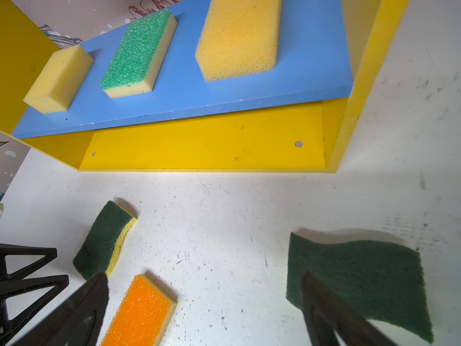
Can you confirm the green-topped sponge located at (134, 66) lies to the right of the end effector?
No
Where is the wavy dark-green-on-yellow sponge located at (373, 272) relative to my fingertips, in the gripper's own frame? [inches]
Right 6.3 inches, then down 3.0 inches, then forward 2.4 inches
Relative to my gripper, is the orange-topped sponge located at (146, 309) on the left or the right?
Left
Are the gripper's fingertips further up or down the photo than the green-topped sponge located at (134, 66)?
Down
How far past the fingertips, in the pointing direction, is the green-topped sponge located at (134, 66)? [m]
0.188 meters
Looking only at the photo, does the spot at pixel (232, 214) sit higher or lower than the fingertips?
Higher
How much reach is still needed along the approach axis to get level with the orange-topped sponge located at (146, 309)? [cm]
8.8 centimeters
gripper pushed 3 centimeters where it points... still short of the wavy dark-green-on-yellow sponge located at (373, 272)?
Yes
